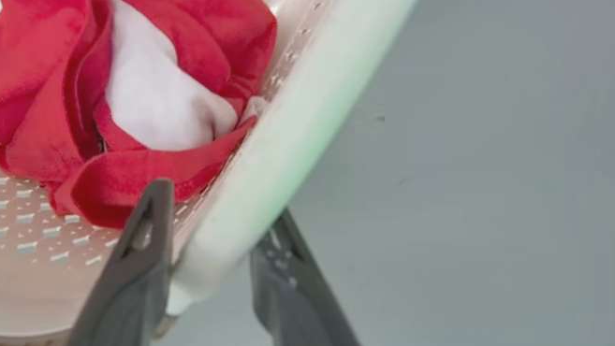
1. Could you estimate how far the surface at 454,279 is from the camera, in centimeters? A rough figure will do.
~31 centimeters
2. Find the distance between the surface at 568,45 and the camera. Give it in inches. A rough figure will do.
~12 inches
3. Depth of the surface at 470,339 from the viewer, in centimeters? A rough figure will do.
~30 centimeters
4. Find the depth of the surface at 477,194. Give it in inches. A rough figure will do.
~12 inches
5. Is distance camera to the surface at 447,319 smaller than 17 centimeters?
no
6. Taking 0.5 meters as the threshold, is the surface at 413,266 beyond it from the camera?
no
